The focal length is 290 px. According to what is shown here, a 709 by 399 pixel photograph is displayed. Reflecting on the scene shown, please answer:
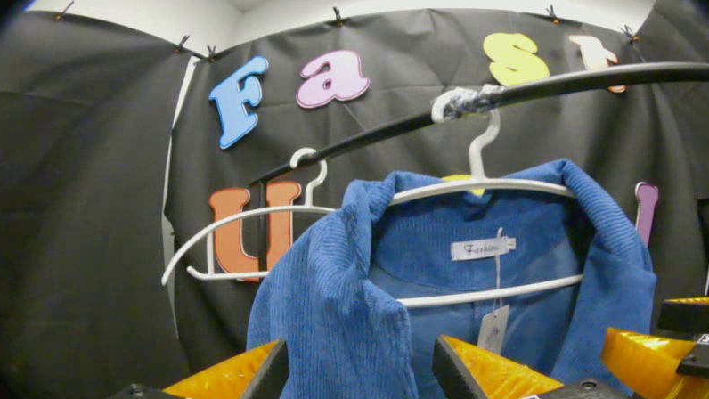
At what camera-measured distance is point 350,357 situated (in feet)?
0.507

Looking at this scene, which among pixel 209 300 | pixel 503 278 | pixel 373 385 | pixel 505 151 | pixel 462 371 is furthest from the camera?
pixel 209 300

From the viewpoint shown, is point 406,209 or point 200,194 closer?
point 406,209

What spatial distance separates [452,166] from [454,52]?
400 millimetres

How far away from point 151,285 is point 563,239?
2.979ft

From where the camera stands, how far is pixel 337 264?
174mm

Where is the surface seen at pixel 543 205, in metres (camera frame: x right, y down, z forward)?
(0.135, 0.002, 0.171)

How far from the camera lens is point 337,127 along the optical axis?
699mm

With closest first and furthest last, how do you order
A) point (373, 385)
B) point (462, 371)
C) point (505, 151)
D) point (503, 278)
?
point (462, 371), point (373, 385), point (503, 278), point (505, 151)

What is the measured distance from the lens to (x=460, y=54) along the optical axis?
0.658m

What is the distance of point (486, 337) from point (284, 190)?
607mm

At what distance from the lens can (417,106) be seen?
65.3 cm

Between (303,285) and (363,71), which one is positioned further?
(363,71)

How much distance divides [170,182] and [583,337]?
3.322 ft

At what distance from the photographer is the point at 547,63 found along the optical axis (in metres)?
0.549

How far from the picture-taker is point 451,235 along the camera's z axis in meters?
0.191

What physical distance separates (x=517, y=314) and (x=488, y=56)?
2.434 ft

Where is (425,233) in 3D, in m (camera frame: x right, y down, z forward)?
(0.050, 0.027, 0.196)

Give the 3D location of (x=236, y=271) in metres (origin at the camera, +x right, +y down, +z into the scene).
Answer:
(-0.316, 0.211, 0.690)

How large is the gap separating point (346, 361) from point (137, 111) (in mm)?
949

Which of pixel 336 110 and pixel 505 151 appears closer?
pixel 505 151

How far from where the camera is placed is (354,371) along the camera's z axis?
0.501ft

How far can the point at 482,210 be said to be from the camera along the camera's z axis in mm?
187
